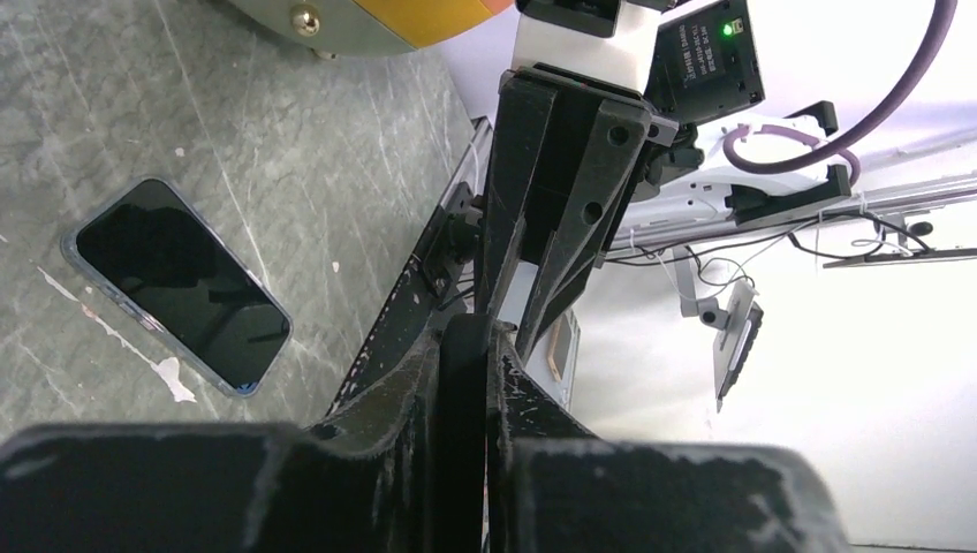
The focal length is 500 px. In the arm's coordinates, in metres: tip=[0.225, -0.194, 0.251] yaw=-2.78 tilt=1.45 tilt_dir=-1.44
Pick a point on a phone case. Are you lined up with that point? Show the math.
Phone case: pixel (148, 322)
Spot straight below the gripper: (57, 401)
Gap right in the picture ≈ 0.028 m
Gap up in the picture ≈ 0.051 m
Picture right, in the arm's axes = (cos(yaw), sin(yaw)) = (cos(-2.78), sin(-2.78)) = (-0.935, -0.354)
Picture up, in the arm's axes = (-sin(yaw), cos(yaw)) = (0.354, -0.935)
Move = gap right * picture right + gap up * picture up = 0.028 * (-0.935, -0.354) + 0.051 * (0.354, -0.935) = (-0.008, -0.058) m
Goal = tip + move = (0.225, -0.194) + (-0.008, -0.058) = (0.217, -0.252) m
Distance to move = sqrt((-0.008)^2 + (-0.058)^2) = 0.059 m
Lined up (within 0.02 m)? 0.059 >= 0.02, so no
